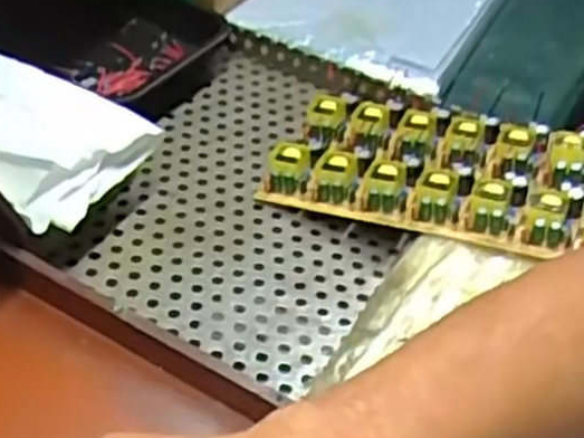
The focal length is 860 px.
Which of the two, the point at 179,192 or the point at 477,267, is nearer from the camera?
the point at 477,267

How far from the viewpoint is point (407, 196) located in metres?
0.637

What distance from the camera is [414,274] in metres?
0.569

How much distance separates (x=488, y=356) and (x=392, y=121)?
1.318ft

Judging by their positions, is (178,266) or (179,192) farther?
(179,192)

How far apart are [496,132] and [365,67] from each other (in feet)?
0.590

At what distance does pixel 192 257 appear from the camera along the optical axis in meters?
0.605

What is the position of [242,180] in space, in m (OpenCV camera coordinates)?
(-0.039, -0.031, 0.689)

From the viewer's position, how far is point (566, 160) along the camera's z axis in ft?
2.178

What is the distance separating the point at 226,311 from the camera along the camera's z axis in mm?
567

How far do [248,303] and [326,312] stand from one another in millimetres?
53

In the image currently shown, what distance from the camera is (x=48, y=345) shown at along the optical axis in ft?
1.683

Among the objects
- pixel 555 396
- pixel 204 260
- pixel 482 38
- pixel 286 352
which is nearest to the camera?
pixel 555 396

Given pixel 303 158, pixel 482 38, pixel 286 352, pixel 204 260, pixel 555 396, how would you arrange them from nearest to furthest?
pixel 555 396
pixel 286 352
pixel 204 260
pixel 303 158
pixel 482 38

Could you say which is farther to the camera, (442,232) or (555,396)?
(442,232)

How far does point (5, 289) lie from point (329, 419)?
11.22 inches

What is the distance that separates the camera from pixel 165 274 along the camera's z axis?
58.8 centimetres

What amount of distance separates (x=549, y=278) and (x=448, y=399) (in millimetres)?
93

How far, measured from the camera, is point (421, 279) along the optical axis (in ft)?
1.850

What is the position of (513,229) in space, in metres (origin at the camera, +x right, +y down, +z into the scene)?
(0.157, 0.008, 0.607)

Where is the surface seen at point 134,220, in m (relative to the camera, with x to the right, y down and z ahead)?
(-0.115, 0.001, 0.628)

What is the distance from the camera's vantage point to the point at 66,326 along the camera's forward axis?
20.47 inches

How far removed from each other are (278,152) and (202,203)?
0.239 feet
